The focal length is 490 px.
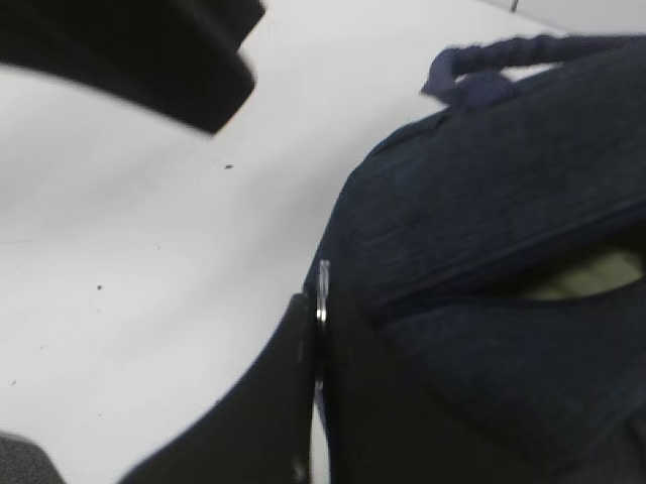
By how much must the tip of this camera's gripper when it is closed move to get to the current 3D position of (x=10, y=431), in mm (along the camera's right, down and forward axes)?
(-182, 95, 168)

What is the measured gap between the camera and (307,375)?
8.5 centimetres

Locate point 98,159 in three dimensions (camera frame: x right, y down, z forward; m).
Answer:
(-0.198, -0.056, 0.435)

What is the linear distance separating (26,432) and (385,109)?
38.5 centimetres

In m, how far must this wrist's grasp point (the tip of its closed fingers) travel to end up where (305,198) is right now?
0.289

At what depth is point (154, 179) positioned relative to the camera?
0.418 metres

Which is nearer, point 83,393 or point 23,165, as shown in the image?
point 83,393

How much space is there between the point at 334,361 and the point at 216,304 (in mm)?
265

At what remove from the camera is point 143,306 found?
0.341 meters

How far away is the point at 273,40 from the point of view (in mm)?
568

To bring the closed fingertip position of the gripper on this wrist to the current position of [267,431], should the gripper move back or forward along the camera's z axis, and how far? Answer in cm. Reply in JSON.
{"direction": "back", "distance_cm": 5.5}

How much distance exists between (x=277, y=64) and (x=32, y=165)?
0.845 feet

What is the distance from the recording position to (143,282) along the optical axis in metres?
0.353

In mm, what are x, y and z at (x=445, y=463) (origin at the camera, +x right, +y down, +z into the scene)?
(14, 28, 58)

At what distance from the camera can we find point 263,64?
53.7 cm

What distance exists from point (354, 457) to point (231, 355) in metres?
0.270

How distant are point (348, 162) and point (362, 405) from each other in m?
0.372

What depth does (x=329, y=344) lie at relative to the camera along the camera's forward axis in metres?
0.098

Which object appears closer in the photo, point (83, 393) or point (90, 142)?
point (83, 393)

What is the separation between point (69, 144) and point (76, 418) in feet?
0.844

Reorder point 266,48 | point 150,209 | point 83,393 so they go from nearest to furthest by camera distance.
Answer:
point 83,393
point 150,209
point 266,48

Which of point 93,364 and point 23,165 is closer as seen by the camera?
point 93,364

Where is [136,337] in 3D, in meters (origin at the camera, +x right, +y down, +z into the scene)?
(-0.123, 0.074, 0.326)

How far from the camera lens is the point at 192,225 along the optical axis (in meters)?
0.386

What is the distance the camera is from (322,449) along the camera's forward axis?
28.6 centimetres

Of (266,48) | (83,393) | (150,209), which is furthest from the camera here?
(266,48)

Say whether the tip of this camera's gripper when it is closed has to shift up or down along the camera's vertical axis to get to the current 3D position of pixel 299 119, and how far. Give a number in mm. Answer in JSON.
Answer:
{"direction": "up", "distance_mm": 125}
